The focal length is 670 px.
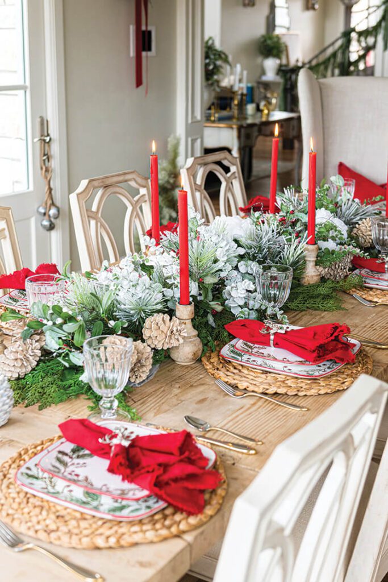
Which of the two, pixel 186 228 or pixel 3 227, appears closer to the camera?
pixel 186 228

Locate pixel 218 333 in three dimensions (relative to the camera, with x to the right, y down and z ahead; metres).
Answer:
(0.05, 0.09, 1.37)

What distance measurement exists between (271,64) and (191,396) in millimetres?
8327

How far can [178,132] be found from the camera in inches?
160

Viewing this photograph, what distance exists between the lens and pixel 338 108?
374 cm

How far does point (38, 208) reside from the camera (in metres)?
3.09

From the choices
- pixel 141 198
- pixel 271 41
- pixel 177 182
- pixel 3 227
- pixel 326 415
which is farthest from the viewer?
pixel 271 41

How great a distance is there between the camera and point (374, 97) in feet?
12.1

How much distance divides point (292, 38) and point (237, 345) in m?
8.85

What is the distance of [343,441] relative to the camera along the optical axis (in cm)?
68

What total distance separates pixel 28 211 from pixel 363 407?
2.57m

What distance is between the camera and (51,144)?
309 cm

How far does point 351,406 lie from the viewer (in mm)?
674

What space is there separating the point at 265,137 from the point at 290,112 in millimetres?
1803

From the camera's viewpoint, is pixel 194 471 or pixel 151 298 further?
pixel 151 298

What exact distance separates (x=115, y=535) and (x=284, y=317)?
0.73 m

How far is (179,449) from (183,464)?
0.03 metres

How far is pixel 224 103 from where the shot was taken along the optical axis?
7203 millimetres

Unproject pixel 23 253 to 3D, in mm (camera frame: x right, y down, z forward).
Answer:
(-769, -168, 3039)

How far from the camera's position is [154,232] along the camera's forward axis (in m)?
1.47

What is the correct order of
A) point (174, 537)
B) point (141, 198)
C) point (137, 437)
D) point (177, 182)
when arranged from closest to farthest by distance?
point (174, 537) → point (137, 437) → point (141, 198) → point (177, 182)

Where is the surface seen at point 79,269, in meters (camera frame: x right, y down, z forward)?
(-0.59, -0.11, 3.50)
